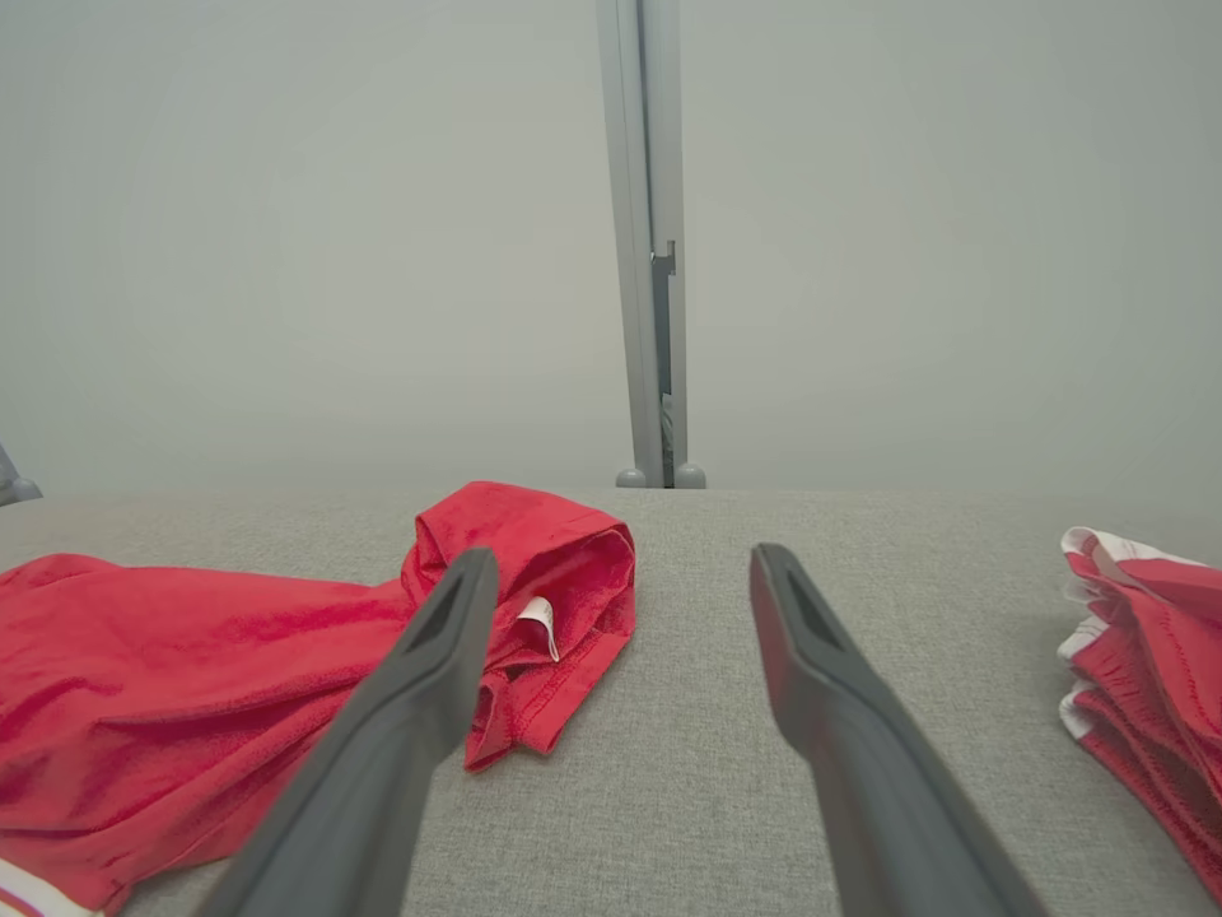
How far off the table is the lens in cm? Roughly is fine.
It's 22 cm up.
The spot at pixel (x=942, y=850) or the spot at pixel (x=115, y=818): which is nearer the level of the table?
It's the spot at pixel (x=115, y=818).
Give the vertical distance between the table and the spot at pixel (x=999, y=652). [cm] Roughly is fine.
It's 0 cm up.
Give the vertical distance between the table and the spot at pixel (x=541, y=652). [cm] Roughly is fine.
Its height is 3 cm.
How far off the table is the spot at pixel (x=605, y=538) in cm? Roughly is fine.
Its height is 6 cm.
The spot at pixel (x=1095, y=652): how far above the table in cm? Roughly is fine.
Its height is 3 cm.
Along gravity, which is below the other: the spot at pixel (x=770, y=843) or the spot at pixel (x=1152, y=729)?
The spot at pixel (x=770, y=843) is lower.
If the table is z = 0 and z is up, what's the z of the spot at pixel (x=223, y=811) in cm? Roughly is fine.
Its height is 2 cm.
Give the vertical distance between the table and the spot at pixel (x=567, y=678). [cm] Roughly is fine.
Its height is 2 cm.
